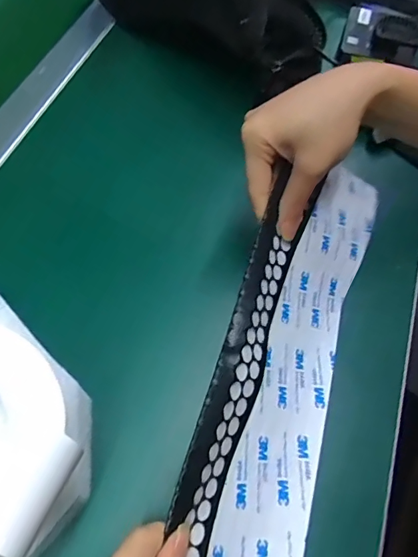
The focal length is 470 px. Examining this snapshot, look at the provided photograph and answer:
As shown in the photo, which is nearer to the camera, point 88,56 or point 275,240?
point 275,240

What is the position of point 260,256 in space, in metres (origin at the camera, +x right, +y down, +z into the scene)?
(0.031, -0.014, 0.283)

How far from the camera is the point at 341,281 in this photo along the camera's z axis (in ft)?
1.08

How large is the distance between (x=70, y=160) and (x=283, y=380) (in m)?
0.44

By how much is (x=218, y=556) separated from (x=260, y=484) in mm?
41

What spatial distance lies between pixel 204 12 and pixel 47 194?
317 mm

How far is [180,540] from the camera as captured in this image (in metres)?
0.22

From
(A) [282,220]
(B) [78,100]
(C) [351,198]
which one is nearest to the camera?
(A) [282,220]

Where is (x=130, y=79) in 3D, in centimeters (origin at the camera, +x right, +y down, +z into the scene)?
(-9.1, -23.1, 52.5)

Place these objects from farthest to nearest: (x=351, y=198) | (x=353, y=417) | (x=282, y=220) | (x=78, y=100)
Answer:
(x=78, y=100), (x=353, y=417), (x=351, y=198), (x=282, y=220)

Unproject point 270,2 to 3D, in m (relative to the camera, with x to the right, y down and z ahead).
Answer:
(0.054, -0.242, 0.391)

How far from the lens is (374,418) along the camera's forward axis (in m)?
0.47

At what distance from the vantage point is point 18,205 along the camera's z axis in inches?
24.29

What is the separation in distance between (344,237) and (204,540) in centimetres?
20.7

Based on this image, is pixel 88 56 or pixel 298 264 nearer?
pixel 298 264

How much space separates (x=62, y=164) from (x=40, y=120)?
61mm

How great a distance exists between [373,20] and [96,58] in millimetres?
297

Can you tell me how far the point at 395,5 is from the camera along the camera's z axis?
47.8 centimetres

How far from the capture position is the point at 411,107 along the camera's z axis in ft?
0.92

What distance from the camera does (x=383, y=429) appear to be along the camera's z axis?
46.4 cm

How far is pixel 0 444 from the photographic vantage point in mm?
183

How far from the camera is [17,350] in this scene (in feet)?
0.62

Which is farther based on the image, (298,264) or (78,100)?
(78,100)
